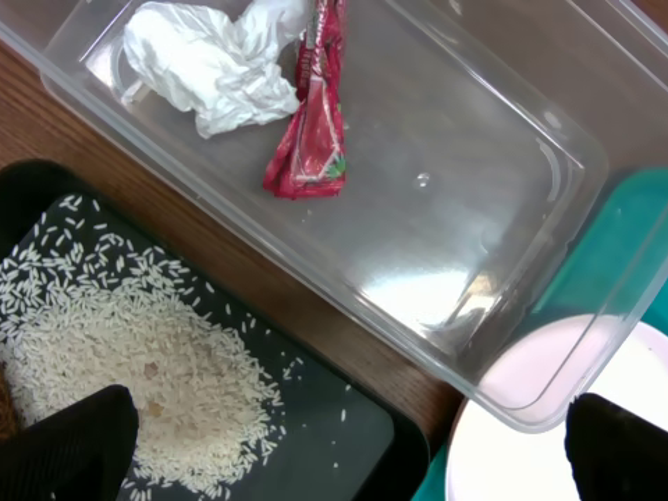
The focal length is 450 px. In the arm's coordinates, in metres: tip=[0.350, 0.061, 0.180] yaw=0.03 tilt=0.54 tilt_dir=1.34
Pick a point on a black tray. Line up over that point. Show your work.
Black tray: at (366, 416)
Spot straight below the gripper: (305, 326)
Gap right in the image ≈ 0.038 m
Gap up in the image ≈ -0.055 m
Image right, in the arm's axes = (cos(yaw), sin(yaw)) = (cos(0.03), sin(0.03)) = (1.000, 0.030)
Image up, in the arm's axes = (-sin(yaw), cos(yaw)) = (-0.030, 1.000)
Move = gap right · image right + gap up · image up = 0.038 · (1.000, 0.030) + (-0.055) · (-0.030, 1.000) = (0.040, -0.054) m
Goal = tip + move = (0.350, 0.061) + (0.040, -0.054) = (0.390, 0.007) m
Length of the move = √(0.040² + (-0.054)²) = 0.067 m
Lined up already (within 0.02 m)? 0.067 ≥ 0.02, so no
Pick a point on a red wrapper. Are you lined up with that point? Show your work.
Red wrapper: at (311, 132)
Spot straight below the gripper: (305, 326)
Gap right in the image ≈ -0.001 m
Gap up in the image ≈ 0.110 m
Image right, in the arm's axes = (cos(yaw), sin(yaw)) = (cos(0.03), sin(0.03)) = (1.000, 0.030)
Image up, in the arm's axes = (-sin(yaw), cos(yaw)) = (-0.030, 1.000)
Move = gap right · image right + gap up · image up = -0.001 · (1.000, 0.030) + 0.110 · (-0.030, 1.000) = (-0.004, 0.110) m
Goal = tip + move = (0.350, 0.061) + (-0.004, 0.110) = (0.346, 0.171) m
Length of the move = √((-0.004)² + 0.110²) = 0.110 m
Lined up (within 0.02 m)? 0.110 ≥ 0.02, so no
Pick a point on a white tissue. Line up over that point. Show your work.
White tissue: at (208, 70)
Spot straight below the gripper: (305, 326)
Gap right in the image ≈ -0.052 m
Gap up in the image ≈ 0.131 m
Image right, in the arm's axes = (cos(yaw), sin(yaw)) = (cos(0.03), sin(0.03)) = (1.000, 0.030)
Image up, in the arm's axes = (-sin(yaw), cos(yaw)) = (-0.030, 1.000)
Move = gap right · image right + gap up · image up = -0.052 · (1.000, 0.030) + 0.131 · (-0.030, 1.000) = (-0.056, 0.129) m
Goal = tip + move = (0.350, 0.061) + (-0.056, 0.129) = (0.294, 0.190) m
Length of the move = √((-0.056)² + 0.129²) = 0.141 m
Lined up already (within 0.02 m)? 0.141 ≥ 0.02, so no
